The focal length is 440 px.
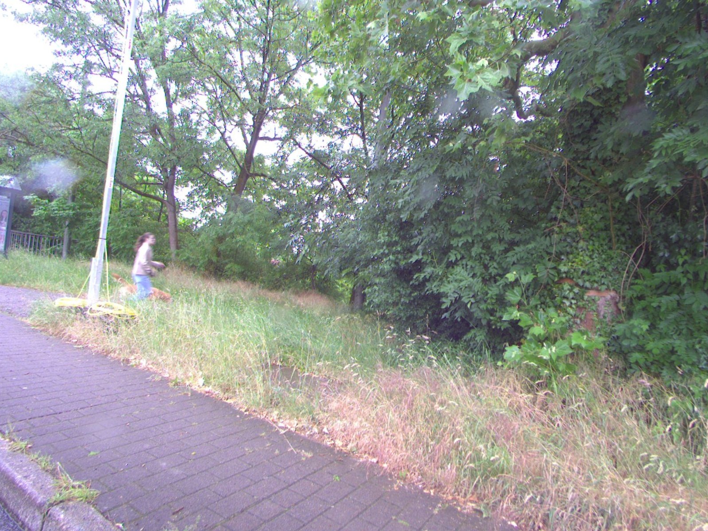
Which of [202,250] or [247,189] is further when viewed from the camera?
[247,189]

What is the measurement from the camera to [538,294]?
431 centimetres

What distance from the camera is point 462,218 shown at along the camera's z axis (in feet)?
14.4

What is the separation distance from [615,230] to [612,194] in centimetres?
32

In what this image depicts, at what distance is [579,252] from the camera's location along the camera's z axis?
4094 millimetres

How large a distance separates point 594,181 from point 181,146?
1199 cm

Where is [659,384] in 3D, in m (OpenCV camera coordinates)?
(2.58, 0.96, 3.52)

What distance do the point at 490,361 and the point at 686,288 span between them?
183 centimetres

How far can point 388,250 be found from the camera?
545 centimetres

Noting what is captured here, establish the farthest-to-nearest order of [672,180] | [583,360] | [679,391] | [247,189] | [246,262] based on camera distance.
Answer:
[247,189] > [246,262] > [583,360] > [679,391] > [672,180]

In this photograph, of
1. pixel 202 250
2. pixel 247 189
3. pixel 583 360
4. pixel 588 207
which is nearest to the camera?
pixel 583 360

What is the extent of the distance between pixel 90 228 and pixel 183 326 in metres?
14.1

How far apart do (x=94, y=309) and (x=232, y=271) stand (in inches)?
378

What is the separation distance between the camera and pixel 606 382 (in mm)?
3754

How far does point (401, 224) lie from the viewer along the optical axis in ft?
17.4

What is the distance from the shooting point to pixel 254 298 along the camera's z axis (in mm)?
13878

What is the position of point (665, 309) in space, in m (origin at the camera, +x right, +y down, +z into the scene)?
(2.63, 0.36, 3.54)

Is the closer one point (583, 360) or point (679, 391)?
point (679, 391)

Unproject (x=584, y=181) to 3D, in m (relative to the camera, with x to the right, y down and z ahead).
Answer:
(2.26, -0.79, 4.18)

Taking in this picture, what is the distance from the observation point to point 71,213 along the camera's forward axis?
677 inches

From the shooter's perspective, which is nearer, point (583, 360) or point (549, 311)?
point (583, 360)

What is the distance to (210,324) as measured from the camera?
6.73 metres

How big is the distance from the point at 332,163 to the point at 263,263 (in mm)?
12174
